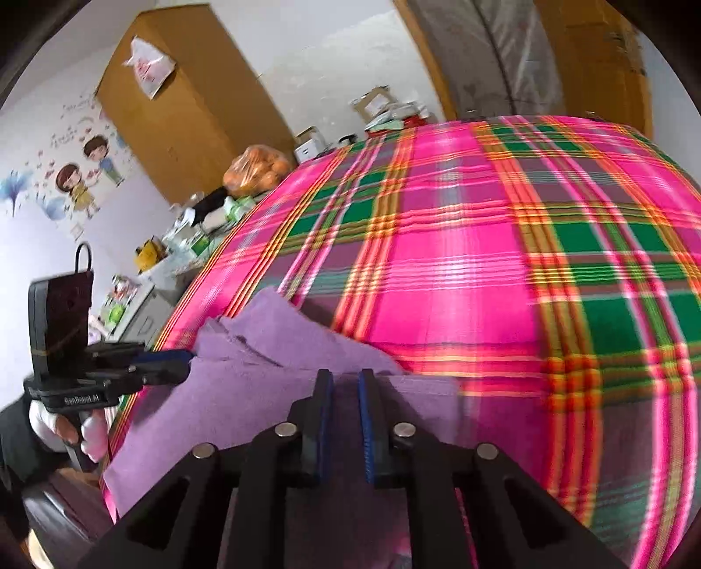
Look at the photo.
Ranking point (250,488) and point (426,291) by depth, the farther comes out as point (426,291).
The depth at point (372,333) is 16.2 centimeters.
The distance from the camera to point (180,422) is 15.8 centimeters.
The distance from the camera to point (264,93) is 123.5 centimeters.
distance from point (250,488) to point (315,86) is roughly 178.8 centimeters
Point (315,86) appears at a camera distance of 119.4 centimeters.
Point (211,364) sits 19.0 centimeters from the camera.
From point (426,291) to point (372,333) it is 4.3 centimeters.
